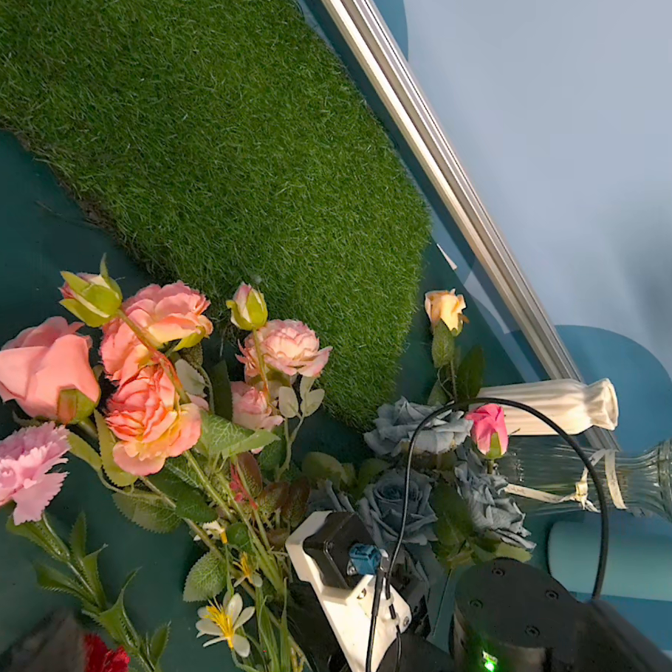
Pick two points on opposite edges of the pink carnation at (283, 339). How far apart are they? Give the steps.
Actual size ≈ 3.9 cm
Edges: (283, 320), (285, 375)
Size in pixels = √((285 − 283)² + (375 − 320)²) = 55 px
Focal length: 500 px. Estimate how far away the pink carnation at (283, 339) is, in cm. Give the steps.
Distance from the camera = focal length × actual size / size in pixels = 500 × 3.9 / 55 = 35.5 cm
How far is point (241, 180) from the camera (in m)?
0.41
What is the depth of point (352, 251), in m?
0.50
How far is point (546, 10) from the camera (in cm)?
43.7
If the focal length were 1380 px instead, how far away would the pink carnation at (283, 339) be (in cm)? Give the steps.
Distance from the camera = focal length × actual size / size in pixels = 1380 × 3.9 / 55 = 97.9 cm
